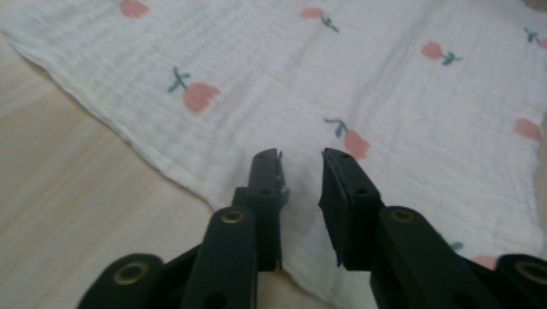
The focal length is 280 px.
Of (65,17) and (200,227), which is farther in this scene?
(65,17)

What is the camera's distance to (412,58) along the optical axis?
175 millimetres

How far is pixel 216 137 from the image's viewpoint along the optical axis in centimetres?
13.0

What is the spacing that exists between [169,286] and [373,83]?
147 millimetres

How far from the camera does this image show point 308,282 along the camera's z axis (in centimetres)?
10.9

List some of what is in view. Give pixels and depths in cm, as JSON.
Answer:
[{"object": "cloth", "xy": [290, 77], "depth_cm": 15.3}]

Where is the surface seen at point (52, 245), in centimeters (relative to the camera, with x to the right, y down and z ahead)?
(-8.0, 3.3, 10.1)

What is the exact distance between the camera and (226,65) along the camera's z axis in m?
0.150

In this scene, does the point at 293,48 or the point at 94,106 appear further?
the point at 293,48

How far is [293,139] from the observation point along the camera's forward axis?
0.128 meters

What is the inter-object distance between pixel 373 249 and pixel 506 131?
0.141m

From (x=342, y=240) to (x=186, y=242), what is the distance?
0.062 metres

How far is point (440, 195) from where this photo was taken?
4.75 inches

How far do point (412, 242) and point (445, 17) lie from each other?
20.7cm

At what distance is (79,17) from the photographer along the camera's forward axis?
0.487ft

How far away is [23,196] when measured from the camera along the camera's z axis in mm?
106

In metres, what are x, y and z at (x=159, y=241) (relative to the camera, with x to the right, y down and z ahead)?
(-0.043, 0.034, 0.107)

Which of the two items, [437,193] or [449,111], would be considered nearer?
[437,193]
